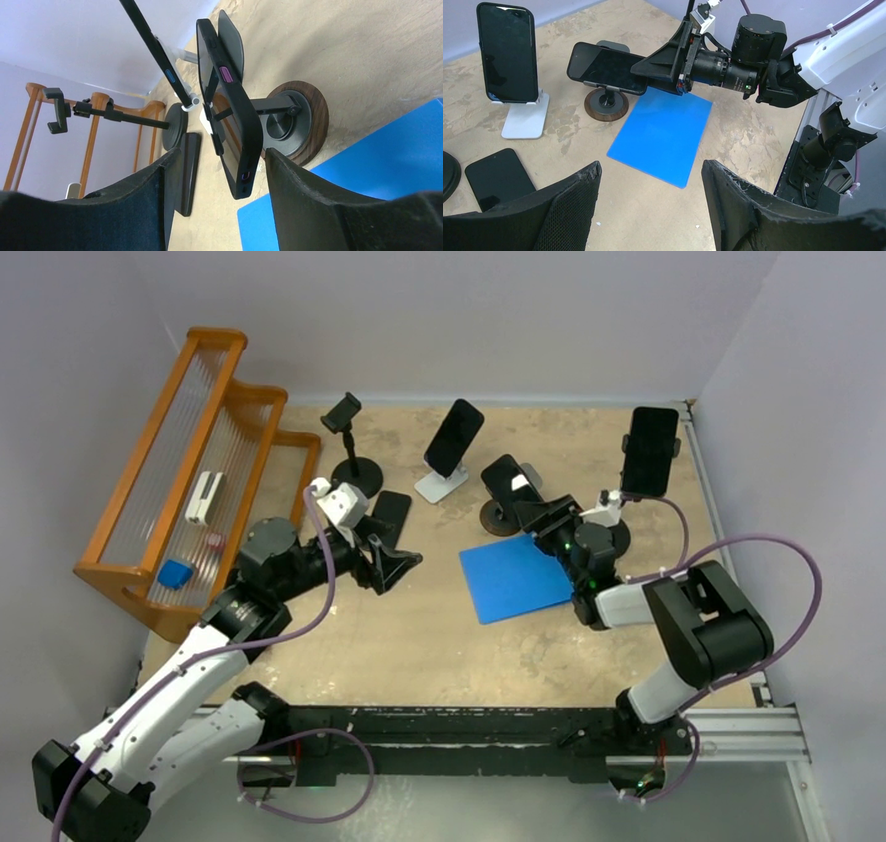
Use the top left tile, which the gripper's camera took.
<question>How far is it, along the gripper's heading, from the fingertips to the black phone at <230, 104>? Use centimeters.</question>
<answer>0.6 cm</answer>
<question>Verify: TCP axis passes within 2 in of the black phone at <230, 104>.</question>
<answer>Yes</answer>
